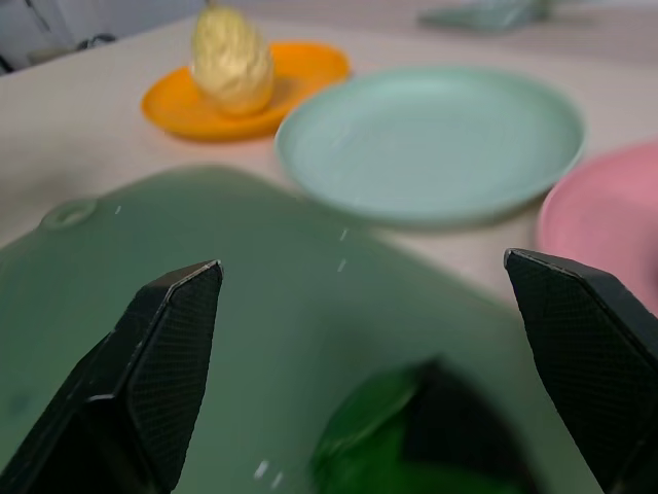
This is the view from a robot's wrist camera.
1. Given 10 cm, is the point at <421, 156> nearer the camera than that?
no
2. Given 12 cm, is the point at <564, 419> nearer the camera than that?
yes
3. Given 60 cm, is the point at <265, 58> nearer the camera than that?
yes
